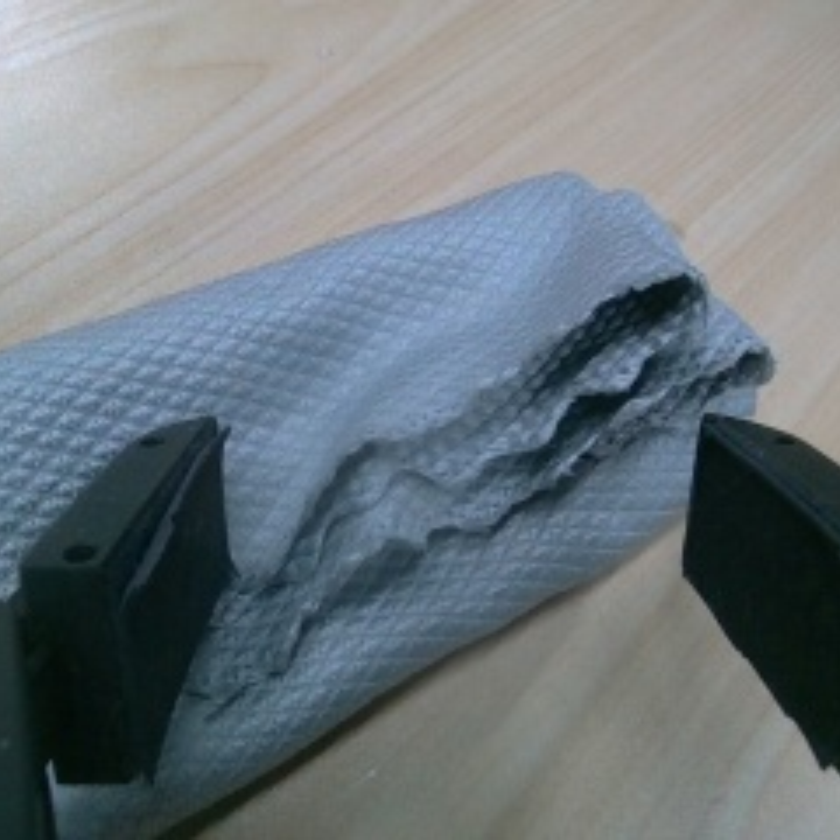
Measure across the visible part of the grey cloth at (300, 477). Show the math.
Real size ≈ 6.5 cm
Edge pixels: (235, 277), (371, 697)
Size in the image = √((371 − 235)² + (697 − 277)²) = 441 px
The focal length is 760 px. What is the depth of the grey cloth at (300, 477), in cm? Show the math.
Distance = focal length × real size / size in the image = 760 × 6.5 / 441 = 11.2 cm
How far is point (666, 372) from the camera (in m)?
0.110
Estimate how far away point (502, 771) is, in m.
0.106
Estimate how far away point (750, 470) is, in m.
0.083
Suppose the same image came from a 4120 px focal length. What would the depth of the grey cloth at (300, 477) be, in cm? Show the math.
Distance = focal length × real size / size in the image = 4120 × 6.5 / 441 = 60.7 cm
